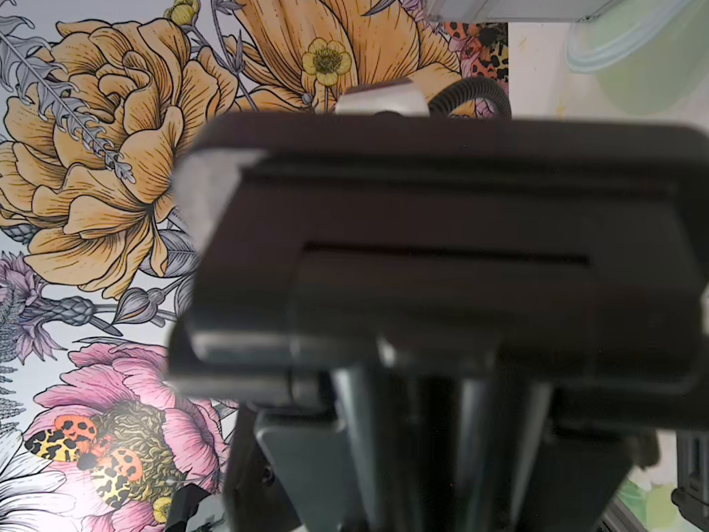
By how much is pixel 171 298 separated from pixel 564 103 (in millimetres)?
591

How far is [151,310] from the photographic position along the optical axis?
73.5 centimetres

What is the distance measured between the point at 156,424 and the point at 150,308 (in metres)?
0.18

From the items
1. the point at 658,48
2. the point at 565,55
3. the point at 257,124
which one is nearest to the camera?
the point at 257,124

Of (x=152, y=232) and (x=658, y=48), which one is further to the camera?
(x=152, y=232)

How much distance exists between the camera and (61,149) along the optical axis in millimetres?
688

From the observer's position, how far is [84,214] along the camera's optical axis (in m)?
0.70

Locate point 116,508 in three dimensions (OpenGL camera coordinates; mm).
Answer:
(-366, -360, -803)

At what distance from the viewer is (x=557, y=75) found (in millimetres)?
469

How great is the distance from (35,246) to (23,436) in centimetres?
27.2

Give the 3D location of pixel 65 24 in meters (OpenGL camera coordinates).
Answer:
(-0.350, 0.281, -0.658)

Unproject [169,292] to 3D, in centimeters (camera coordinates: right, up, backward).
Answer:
(-25.9, -3.7, -72.8)

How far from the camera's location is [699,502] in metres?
0.27

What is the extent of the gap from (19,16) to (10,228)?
0.25 metres

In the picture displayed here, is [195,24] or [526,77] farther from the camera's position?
[195,24]

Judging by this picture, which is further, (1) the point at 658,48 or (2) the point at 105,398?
(2) the point at 105,398

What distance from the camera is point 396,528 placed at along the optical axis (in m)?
0.07

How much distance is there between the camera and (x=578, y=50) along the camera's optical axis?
16.64 inches

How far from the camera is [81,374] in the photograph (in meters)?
0.76

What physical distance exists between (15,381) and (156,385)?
18.5cm

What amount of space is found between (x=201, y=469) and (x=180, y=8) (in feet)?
2.08

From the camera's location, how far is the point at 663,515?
0.34 meters

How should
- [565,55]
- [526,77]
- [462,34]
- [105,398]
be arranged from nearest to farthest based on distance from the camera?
1. [565,55]
2. [526,77]
3. [462,34]
4. [105,398]
